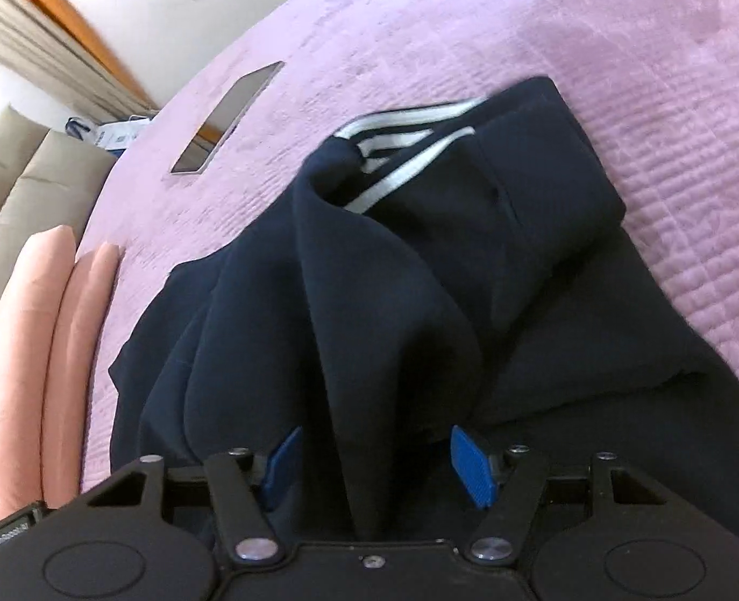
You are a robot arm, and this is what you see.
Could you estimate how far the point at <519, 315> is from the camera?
about 15.5 centimeters

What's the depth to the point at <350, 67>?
about 42.7 centimeters

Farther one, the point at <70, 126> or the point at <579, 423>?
the point at <70, 126>

